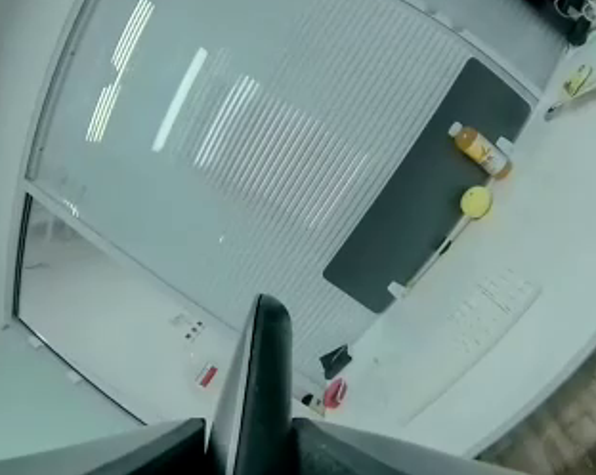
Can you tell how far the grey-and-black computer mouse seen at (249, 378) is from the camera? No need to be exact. 10 centimetres
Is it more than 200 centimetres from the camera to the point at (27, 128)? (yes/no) No
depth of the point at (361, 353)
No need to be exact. 79 centimetres
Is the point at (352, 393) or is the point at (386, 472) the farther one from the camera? The point at (352, 393)
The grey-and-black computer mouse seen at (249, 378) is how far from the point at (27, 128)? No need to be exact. 145 centimetres
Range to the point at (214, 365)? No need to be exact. 202 centimetres
